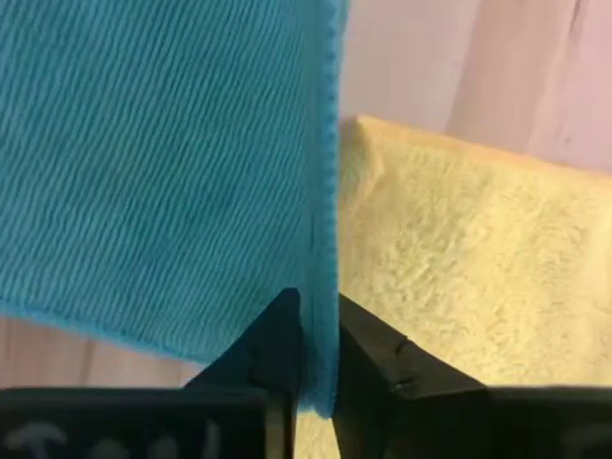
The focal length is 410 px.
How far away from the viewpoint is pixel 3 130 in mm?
97

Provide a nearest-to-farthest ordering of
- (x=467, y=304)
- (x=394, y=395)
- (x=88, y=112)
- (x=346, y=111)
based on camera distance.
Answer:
(x=394, y=395)
(x=88, y=112)
(x=346, y=111)
(x=467, y=304)

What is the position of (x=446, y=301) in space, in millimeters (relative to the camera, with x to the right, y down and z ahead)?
(50, 26, 154)

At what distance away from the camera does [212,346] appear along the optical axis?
11.9 centimetres

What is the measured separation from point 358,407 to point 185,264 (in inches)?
2.45

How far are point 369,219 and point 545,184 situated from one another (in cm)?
7.2

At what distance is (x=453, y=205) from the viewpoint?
0.148 meters

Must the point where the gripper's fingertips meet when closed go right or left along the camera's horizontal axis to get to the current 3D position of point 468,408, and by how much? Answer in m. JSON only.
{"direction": "right", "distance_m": 0.016}

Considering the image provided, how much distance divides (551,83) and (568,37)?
0.056 ft

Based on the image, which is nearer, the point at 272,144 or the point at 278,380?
the point at 278,380

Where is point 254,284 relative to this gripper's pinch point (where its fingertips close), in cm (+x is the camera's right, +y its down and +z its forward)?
(-1.5, -0.3, 1.0)

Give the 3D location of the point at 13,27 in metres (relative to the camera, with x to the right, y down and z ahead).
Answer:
(-0.072, -0.050, 0.094)

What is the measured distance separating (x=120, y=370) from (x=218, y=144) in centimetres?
7.3

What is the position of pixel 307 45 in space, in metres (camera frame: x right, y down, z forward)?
(0.000, -0.051, 0.114)

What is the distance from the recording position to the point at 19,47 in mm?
95

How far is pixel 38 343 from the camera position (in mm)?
110

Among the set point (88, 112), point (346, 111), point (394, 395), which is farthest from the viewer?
point (346, 111)

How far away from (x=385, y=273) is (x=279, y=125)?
0.204 ft

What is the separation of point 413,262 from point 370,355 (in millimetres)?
81

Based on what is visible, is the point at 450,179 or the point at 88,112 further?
the point at 450,179

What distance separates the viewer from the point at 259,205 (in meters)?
0.118

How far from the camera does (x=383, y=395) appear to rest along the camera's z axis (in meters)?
0.065

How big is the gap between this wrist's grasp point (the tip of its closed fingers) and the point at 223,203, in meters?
0.036

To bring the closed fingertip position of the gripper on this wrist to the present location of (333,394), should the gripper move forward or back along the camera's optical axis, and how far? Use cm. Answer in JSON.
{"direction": "back", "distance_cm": 2.2}

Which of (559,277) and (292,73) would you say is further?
(559,277)

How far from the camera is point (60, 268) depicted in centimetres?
10.5

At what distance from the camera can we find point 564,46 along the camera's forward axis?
0.516ft
